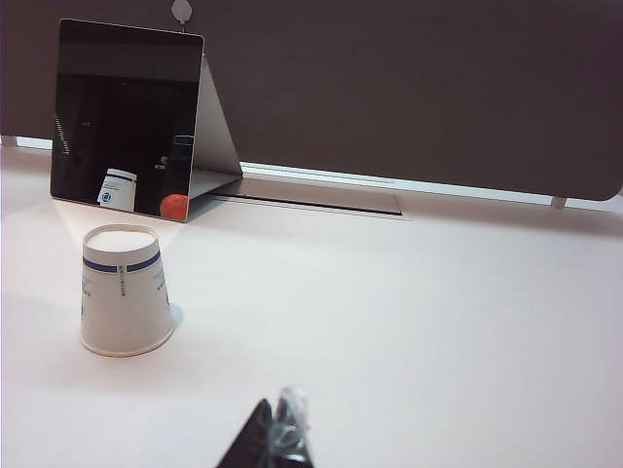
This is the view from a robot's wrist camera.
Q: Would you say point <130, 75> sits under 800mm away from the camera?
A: Yes.
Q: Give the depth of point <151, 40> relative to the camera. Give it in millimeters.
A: 551
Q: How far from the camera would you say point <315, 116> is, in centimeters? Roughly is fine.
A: 76
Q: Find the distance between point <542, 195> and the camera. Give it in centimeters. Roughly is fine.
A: 83
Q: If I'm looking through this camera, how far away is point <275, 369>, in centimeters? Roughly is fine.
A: 35
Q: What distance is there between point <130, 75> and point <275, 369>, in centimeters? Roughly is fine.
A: 42
